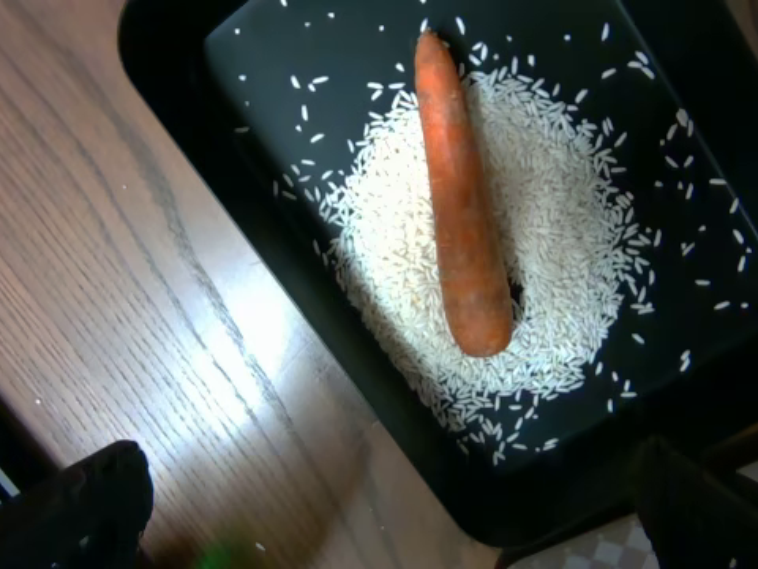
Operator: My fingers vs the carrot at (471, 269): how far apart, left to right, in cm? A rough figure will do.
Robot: 4 centimetres right
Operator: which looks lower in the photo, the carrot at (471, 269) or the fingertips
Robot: the fingertips
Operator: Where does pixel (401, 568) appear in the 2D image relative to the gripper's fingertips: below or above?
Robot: below
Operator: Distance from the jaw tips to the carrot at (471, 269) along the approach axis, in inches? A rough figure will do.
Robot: 5 inches
